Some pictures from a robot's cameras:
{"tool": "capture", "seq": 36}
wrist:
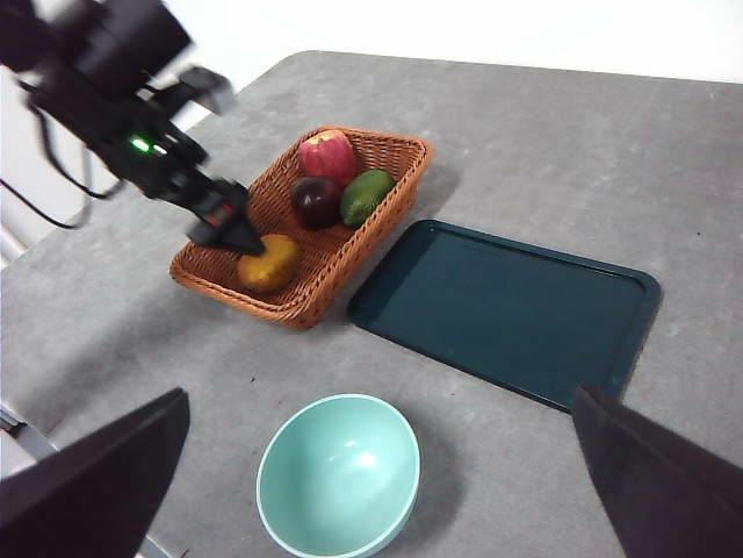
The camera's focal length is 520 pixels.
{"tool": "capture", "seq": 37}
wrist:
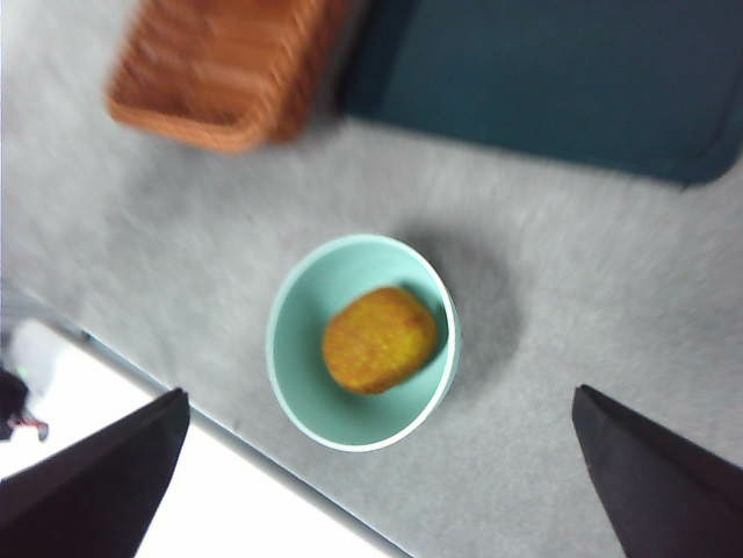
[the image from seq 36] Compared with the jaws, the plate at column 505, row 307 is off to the right.
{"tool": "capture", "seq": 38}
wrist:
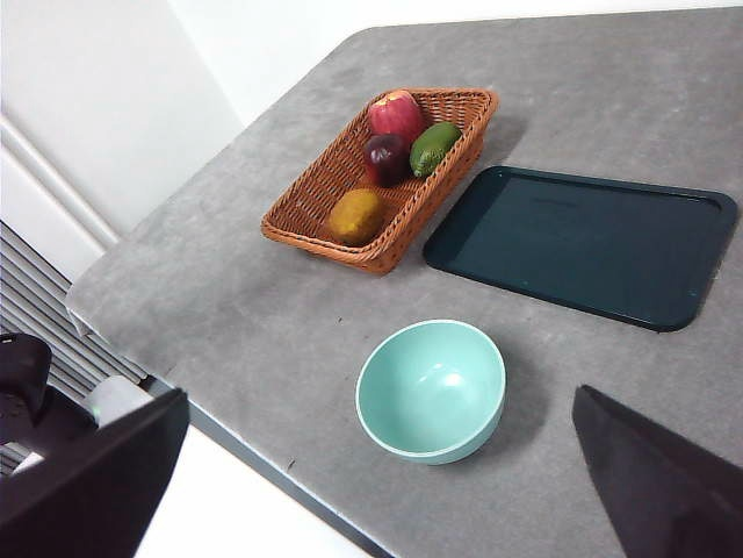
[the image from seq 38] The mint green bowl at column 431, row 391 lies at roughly 45.7cm from the camera.
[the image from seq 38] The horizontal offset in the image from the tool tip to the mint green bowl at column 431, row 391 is 4.4cm to the right.
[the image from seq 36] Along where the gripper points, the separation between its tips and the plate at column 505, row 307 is 35.5cm.
